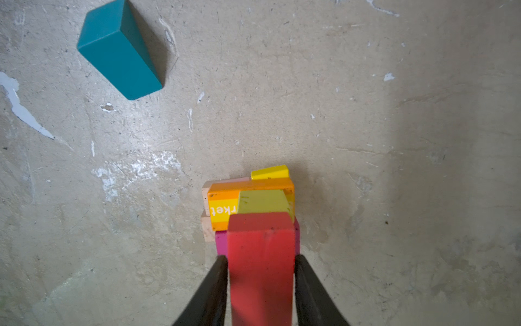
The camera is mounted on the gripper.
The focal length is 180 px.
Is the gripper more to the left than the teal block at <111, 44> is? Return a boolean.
False
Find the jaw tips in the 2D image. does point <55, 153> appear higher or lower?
Point <55, 153> is higher in the 2D image.
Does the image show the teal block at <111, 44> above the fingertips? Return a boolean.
True.
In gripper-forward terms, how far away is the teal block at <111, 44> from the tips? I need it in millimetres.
71mm forward.
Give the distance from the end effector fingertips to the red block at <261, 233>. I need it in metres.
That's about 0.029m.
